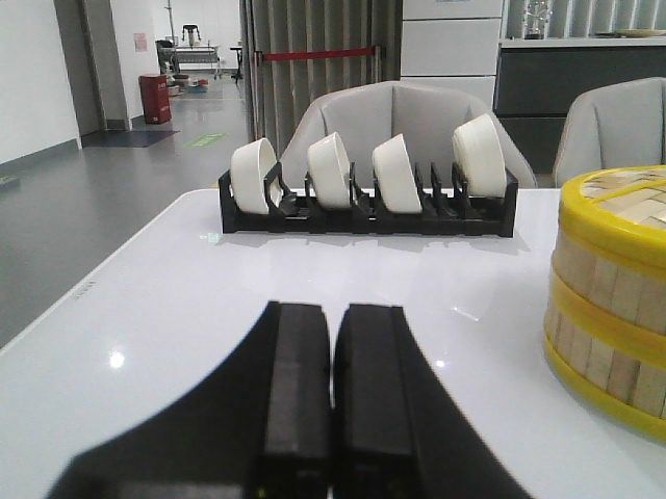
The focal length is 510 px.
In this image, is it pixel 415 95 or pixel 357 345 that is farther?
pixel 415 95

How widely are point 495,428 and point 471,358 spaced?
0.08m

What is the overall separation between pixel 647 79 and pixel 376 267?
816 millimetres

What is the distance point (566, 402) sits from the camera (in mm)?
387

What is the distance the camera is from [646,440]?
35.0 centimetres

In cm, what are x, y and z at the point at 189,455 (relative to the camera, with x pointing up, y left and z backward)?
(-3.1, 1.9, -7.0)

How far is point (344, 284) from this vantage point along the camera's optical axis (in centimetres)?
57.4

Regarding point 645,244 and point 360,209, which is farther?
point 360,209

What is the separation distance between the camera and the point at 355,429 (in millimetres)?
80

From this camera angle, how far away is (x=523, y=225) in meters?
0.73

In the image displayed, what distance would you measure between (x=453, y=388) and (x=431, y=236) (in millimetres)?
318

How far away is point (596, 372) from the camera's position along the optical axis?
14.71 inches

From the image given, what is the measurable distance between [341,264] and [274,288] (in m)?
0.10

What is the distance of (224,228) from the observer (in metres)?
0.72

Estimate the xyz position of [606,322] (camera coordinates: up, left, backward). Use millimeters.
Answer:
(-67, -190, -360)

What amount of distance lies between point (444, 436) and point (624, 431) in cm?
35.4

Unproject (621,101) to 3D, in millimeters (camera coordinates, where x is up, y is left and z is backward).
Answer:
(248, -571, -1021)

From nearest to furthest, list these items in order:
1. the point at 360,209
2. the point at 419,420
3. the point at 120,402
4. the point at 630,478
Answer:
the point at 419,420 < the point at 630,478 < the point at 120,402 < the point at 360,209

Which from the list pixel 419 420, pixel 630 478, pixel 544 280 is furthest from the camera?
pixel 544 280

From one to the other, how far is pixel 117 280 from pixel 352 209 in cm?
31.0

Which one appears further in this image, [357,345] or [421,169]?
[421,169]

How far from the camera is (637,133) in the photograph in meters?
1.01

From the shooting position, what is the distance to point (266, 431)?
78mm
